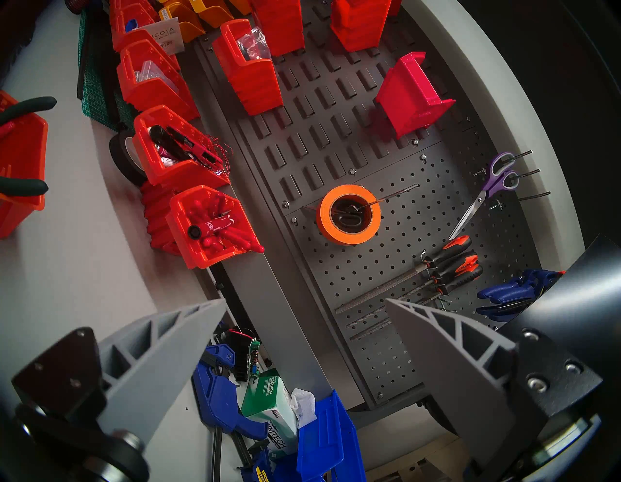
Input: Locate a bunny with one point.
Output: I can't tell, because I don't see any bunny.
Input: When you look at this photo, can you tell me which of the two, the tissue box or pixel (209, 53), is positioned farther away from the camera that took it?
Output: Pixel (209, 53), I'd say.
